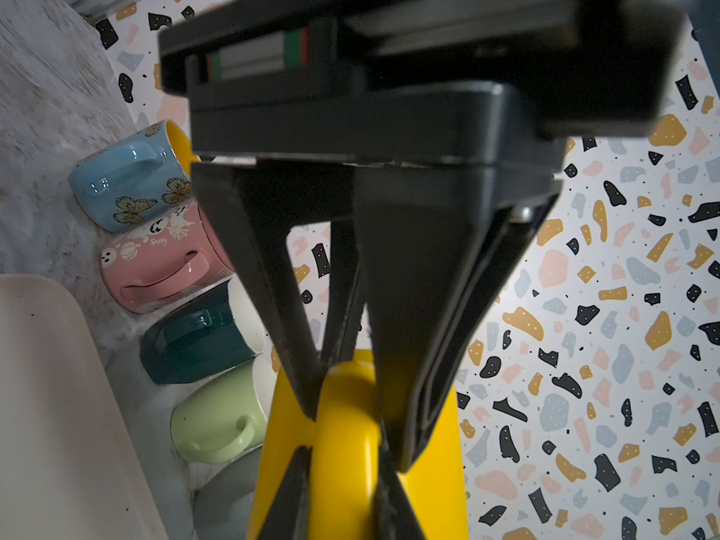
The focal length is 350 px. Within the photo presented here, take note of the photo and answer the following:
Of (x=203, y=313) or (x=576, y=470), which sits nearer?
(x=203, y=313)

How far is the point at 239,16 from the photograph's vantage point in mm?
67

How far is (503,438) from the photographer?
630 mm

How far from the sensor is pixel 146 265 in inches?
13.41

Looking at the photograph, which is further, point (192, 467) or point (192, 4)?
point (192, 4)

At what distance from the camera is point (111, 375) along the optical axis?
1.020ft

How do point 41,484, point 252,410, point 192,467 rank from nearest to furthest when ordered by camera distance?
point 41,484 → point 252,410 → point 192,467

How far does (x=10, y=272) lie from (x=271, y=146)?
30.8cm

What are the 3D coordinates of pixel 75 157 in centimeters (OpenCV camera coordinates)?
(-32.2, -12.0, 37.7)

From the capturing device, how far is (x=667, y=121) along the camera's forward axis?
2.143 ft

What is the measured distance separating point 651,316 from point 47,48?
0.977m

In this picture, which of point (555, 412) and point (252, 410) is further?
point (555, 412)

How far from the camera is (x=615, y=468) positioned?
0.641 meters

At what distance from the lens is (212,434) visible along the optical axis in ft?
1.139

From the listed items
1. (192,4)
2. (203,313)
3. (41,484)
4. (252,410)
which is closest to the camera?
(41,484)

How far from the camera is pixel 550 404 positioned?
2.083 ft

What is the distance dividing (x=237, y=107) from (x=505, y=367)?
2.135 ft

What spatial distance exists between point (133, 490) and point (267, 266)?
11.95 inches

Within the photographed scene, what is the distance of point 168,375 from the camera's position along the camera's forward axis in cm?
35.5

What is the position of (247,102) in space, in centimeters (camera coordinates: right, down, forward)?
(-2.3, -3.2, 7.0)

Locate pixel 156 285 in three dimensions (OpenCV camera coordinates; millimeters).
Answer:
(-184, 13, 307)

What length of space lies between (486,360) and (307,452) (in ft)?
1.959

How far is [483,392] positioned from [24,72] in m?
0.745
